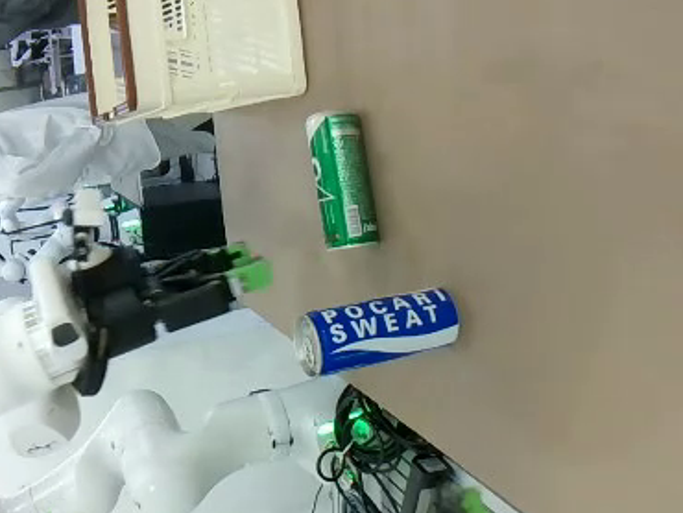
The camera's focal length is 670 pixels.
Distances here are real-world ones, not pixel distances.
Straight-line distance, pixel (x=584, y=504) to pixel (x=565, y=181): 22.5 centimeters.
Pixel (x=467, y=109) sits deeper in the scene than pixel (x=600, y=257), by 10.0 centimeters.
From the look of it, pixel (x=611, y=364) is 39.8 centimeters from the camera.
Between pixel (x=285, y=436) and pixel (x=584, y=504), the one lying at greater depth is pixel (x=285, y=436).
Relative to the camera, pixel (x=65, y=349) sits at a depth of 51.6 centimeters.
